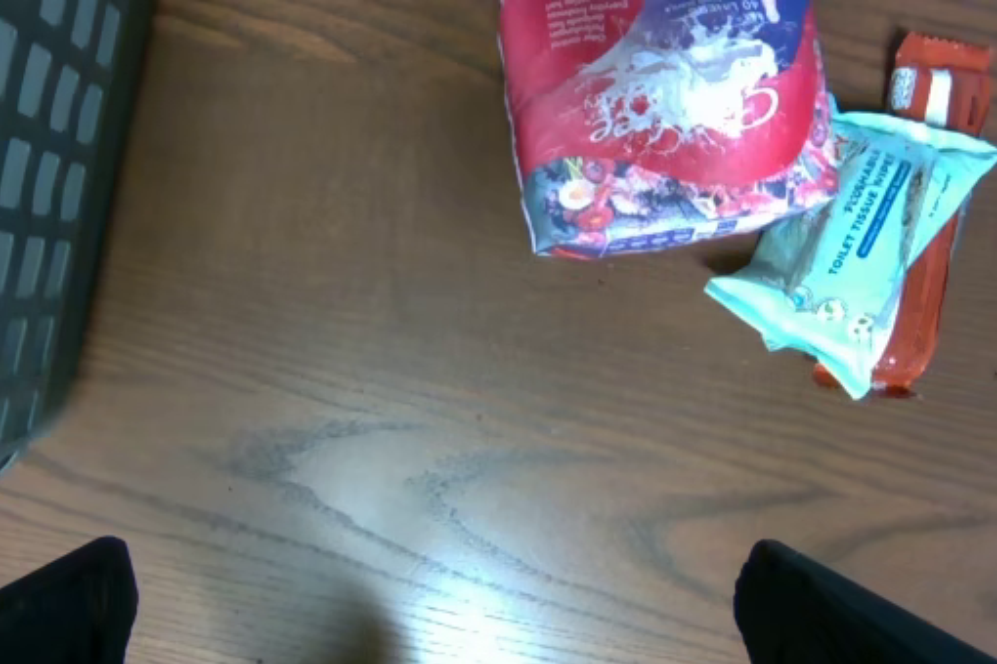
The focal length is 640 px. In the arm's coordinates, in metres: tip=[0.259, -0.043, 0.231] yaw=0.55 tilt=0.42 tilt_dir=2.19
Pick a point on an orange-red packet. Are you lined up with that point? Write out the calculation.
Orange-red packet: pixel (941, 77)
Where the gripper would land: (443, 400)
Error right in the image: about 0.233 m
Error up in the image: about 0.160 m
Image right, in the arm's axes = (cos(yaw), sin(yaw)) = (cos(0.55), sin(0.55)) = (0.853, 0.523)
Image up, in the arm's axes = (-sin(yaw), cos(yaw)) = (-0.523, 0.853)
Move = error right * image right + error up * image up = 0.233 * (0.853, 0.523) + 0.160 * (-0.523, 0.853) = (0.115, 0.258) m
New position = tip + move = (0.259, -0.043) + (0.115, 0.258) = (0.374, 0.215) m
Length of the move = sqrt(0.115^2 + 0.258^2) = 0.282 m
Lined up (within 0.02 m)? 0.282 >= 0.02, so no
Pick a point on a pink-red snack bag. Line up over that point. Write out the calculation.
Pink-red snack bag: pixel (675, 153)
Where the gripper would land: (443, 400)
Error right in the image: about 0.097 m
Error up in the image: about 0.113 m
Image right, in the arm's axes = (cos(yaw), sin(yaw)) = (cos(0.55), sin(0.55)) = (0.853, 0.523)
Image up, in the arm's axes = (-sin(yaw), cos(yaw)) = (-0.523, 0.853)
Move = error right * image right + error up * image up = 0.097 * (0.853, 0.523) + 0.113 * (-0.523, 0.853) = (0.024, 0.147) m
New position = tip + move = (0.259, -0.043) + (0.024, 0.147) = (0.283, 0.104) m
Length of the move = sqrt(0.024^2 + 0.147^2) = 0.149 m
Lined up before moving (within 0.02 m)? 0.149 >= 0.02, so no
